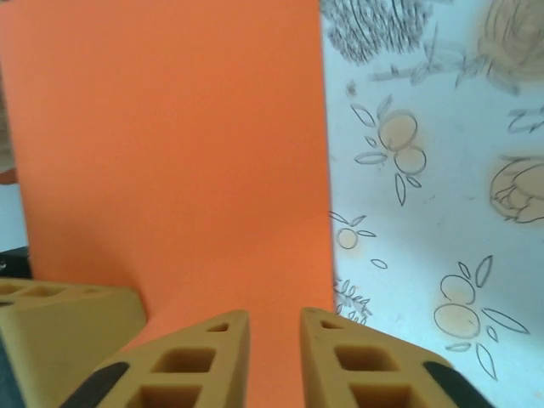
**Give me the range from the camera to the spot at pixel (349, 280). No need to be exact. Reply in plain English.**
The camera sees the spot at pixel (349, 280) at a depth of 13 cm.

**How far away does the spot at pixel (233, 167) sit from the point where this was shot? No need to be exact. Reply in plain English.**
The spot at pixel (233, 167) is at a depth of 12 cm.

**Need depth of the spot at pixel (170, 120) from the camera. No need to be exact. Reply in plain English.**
The range from the camera to the spot at pixel (170, 120) is 12 cm.

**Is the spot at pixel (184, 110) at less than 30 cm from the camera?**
yes

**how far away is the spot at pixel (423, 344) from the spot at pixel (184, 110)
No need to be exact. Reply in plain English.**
The spot at pixel (184, 110) and the spot at pixel (423, 344) sit about 12 cm from each other.

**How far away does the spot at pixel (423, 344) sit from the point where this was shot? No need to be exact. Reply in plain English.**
In camera coordinates, the spot at pixel (423, 344) has a depth of 11 cm.

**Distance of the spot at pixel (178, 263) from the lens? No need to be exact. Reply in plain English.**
Looking through the camera, the spot at pixel (178, 263) is about 13 cm away.

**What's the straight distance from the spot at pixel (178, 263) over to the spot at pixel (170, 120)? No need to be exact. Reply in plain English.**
The direct distance between the spot at pixel (178, 263) and the spot at pixel (170, 120) works out to 5 cm.

